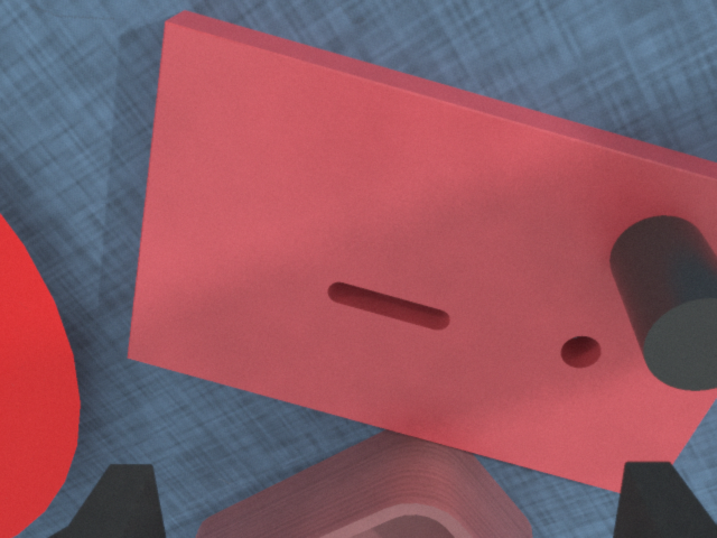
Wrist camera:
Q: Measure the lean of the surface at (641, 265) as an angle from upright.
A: 0°
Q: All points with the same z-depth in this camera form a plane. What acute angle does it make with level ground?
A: 30°
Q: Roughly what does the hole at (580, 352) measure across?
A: 1.3cm
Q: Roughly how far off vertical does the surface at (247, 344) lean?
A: 90°
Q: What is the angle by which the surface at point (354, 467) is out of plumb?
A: 0°
